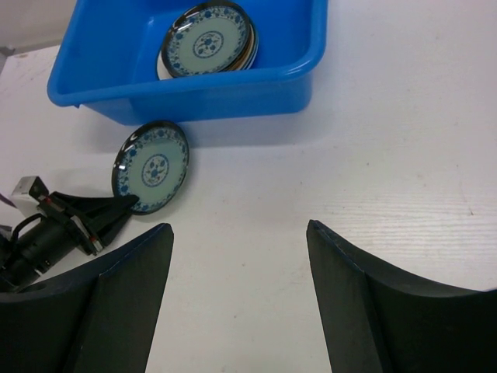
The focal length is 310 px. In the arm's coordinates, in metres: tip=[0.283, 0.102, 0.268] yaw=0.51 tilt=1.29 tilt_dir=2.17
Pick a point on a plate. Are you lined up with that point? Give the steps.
Plate: at (152, 159)
Where the gripper would land if it went straight down: (309, 281)
Offset right in the picture ≈ -0.232 m
Offset up in the picture ≈ 0.194 m
Picture right, in the arm's axes = (cos(yaw), sin(yaw)) = (cos(0.51), sin(0.51)) = (0.873, 0.488)
Picture up, in the arm's axes = (-sin(yaw), cos(yaw)) = (-0.488, 0.873)
Move = offset right × picture right + offset up × picture up = -0.232 × (0.873, 0.488) + 0.194 × (-0.488, 0.873) = (-0.297, 0.056) m
Target = tip + move = (0.283, 0.102) + (-0.297, 0.056) = (-0.014, 0.158) m
Length of the move = √((-0.297)² + 0.056²) = 0.302 m
Lined up (within 0.02 m)? 0.302 ≥ 0.02, so no
